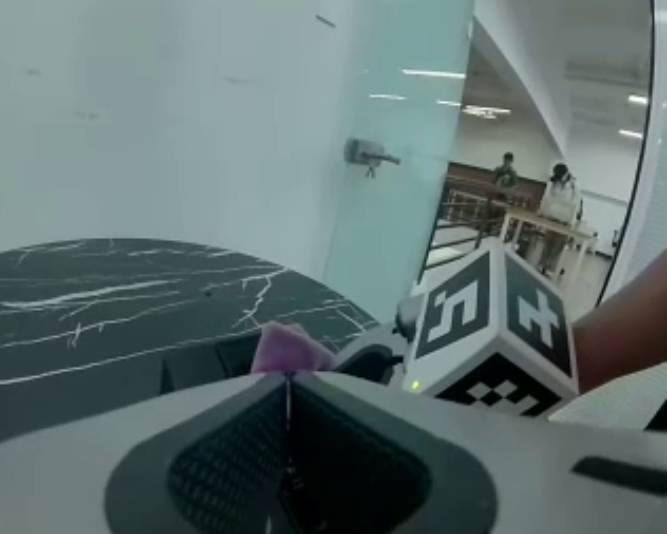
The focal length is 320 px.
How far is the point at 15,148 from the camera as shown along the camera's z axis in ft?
1.393

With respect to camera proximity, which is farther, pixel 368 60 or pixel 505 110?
pixel 505 110

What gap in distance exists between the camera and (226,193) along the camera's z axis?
0.824m

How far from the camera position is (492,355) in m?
0.129

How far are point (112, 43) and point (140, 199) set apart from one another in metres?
0.368

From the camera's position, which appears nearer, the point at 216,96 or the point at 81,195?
the point at 81,195

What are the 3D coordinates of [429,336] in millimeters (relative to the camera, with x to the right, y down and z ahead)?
(51, 37, 170)

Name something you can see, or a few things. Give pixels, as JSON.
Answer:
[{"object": "glass wall", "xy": [408, 150]}]

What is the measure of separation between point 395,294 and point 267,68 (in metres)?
1.245

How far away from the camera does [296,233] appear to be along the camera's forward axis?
1.063 meters

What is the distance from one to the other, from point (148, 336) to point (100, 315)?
88mm

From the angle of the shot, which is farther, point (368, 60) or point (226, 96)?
point (368, 60)

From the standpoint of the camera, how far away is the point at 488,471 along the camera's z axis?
0.204 ft

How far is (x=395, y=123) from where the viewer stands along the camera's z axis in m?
1.216

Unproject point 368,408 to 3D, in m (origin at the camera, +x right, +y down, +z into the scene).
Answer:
(0.010, 0.041, 0.090)

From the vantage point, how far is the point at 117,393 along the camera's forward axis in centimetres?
29.1

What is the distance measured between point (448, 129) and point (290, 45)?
1.060 m

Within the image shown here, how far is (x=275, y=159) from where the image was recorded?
897 mm
